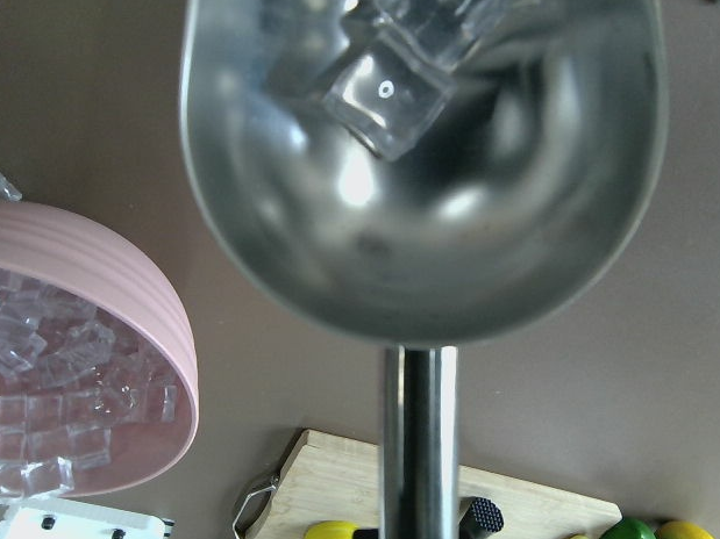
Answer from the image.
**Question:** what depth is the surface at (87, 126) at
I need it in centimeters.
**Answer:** Estimated at 29.9 centimeters.

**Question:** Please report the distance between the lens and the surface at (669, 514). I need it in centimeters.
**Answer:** Approximately 54.6 centimeters.

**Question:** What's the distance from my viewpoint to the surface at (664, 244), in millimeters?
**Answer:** Its depth is about 360 millimeters.

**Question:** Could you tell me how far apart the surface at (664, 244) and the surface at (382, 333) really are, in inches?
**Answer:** Around 13.5 inches.

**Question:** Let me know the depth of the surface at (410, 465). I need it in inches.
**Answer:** Looks like 3.2 inches.

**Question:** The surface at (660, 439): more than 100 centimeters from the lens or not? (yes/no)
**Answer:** no

